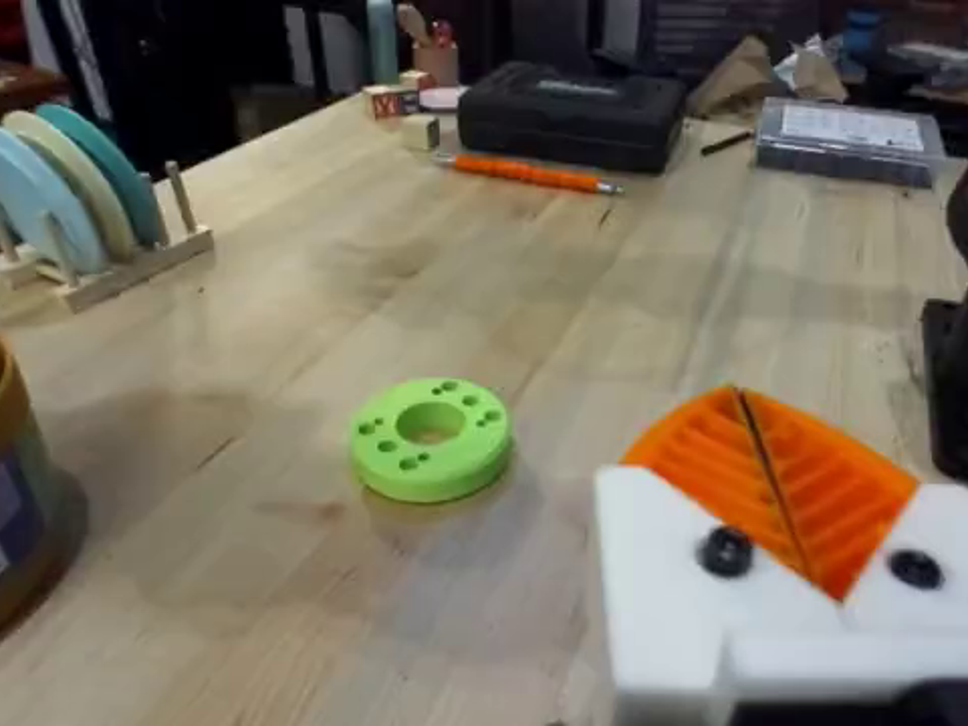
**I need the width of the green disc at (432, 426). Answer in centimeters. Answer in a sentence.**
The span of the green disc at (432, 426) from edge to edge is 8.4 cm.

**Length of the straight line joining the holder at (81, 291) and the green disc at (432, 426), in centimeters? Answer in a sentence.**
The distance of the holder at (81, 291) from the green disc at (432, 426) is about 29.3 cm.

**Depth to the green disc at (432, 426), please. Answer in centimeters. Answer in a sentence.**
Along the camera's viewing axis, the green disc at (432, 426) is 42.0 cm out.

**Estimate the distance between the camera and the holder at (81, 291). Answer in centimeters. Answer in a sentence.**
Along the camera's viewing axis, the holder at (81, 291) is 51.5 cm out.

